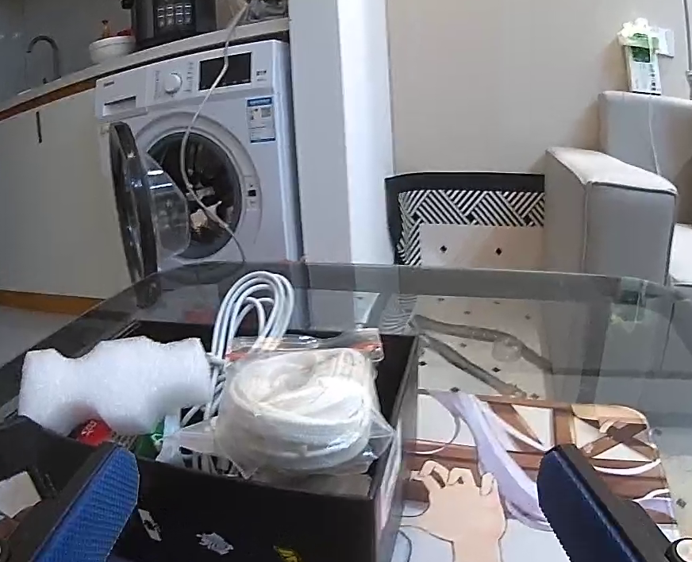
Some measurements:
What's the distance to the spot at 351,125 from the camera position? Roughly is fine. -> Around 4 ft
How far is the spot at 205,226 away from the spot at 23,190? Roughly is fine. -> Around 3 ft
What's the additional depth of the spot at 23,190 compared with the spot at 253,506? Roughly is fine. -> Around 5 ft
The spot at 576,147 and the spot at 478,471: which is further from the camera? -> The spot at 576,147
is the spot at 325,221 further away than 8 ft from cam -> No
